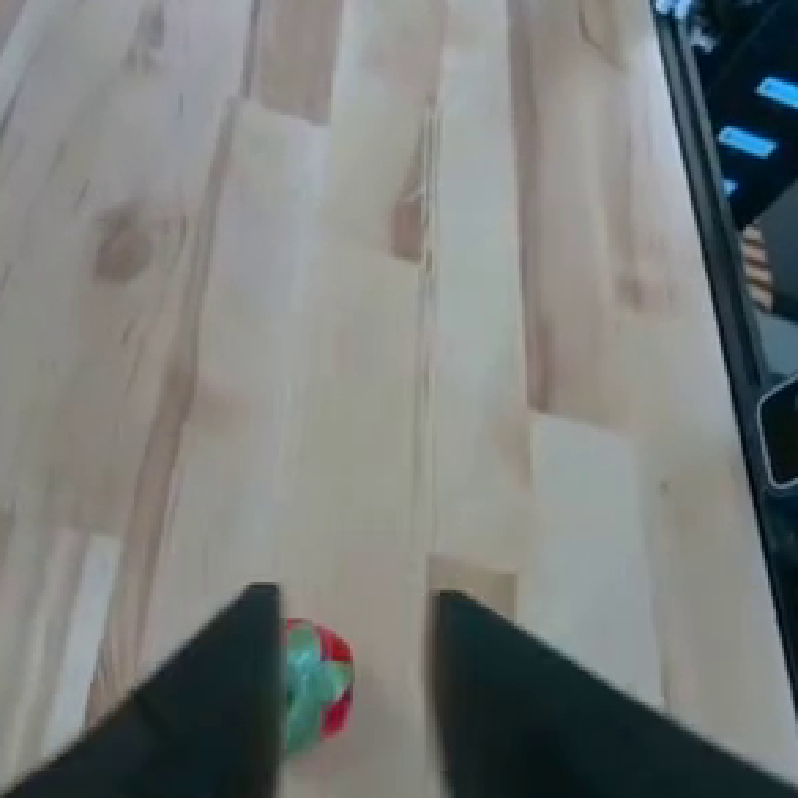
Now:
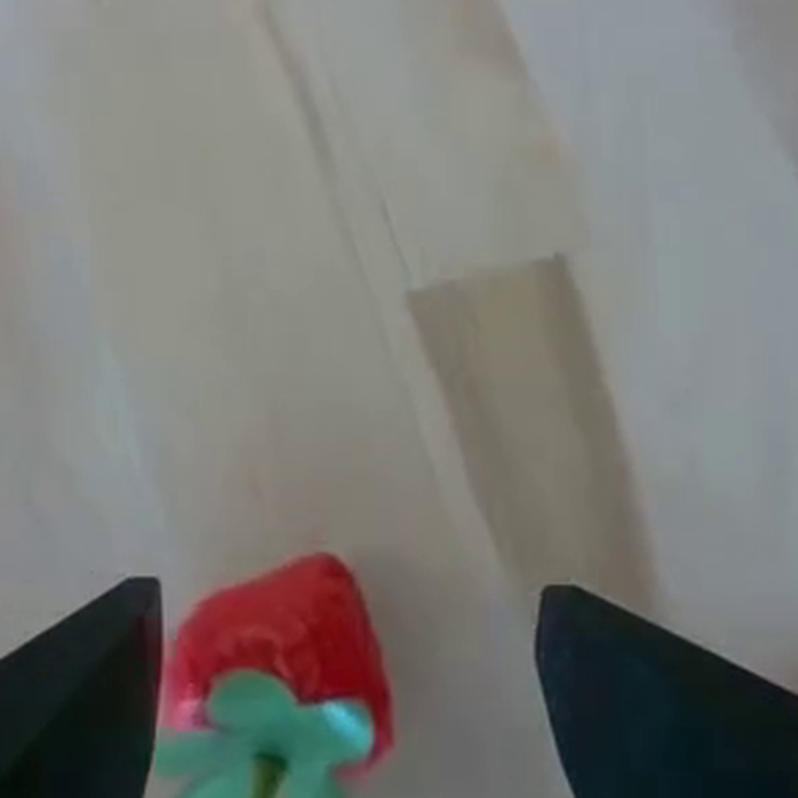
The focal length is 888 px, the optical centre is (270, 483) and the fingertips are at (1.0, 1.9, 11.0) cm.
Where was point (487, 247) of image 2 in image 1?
[480, 551]
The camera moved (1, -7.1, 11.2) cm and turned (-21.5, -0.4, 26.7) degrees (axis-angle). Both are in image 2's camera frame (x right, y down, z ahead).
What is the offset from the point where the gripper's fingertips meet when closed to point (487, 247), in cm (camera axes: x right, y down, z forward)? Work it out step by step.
Same point in image 1: (480, 551)
Lens distortion: small
Corrected for the turn = (480, 551) rotated by (21.5, 0.4, -26.7) degrees = (428, 109)
Parallax in y = 109 - 247 = -138 px
Pixels from centre = 109 - 483 = -374 px
Depth = (focal length × move down - pixels from centre × move ahead) / parallax = (888 × (-7.1) - (-374) × 11.2) / (-138) = (-6304.8 - (-4188.8)) / (-138) = -2116 / (-138) = 15.3 cm
Right of the camera = (x - centre x) × depth / focal length = (487 - 270) × 15.3 / 888 = 3.7 cm
Down from the camera = (y - centre y) × depth / focal length = (247 - 483) × 15.3 / 888 = -4.1 cm
Offset = (right, down, depth) - fingertips = (3.7, -4.1, 15.3) - (1.0, 1.9, 11.0) = (2.7, -6.0, 4.3) cm
Is that point where the fingertips would close? no
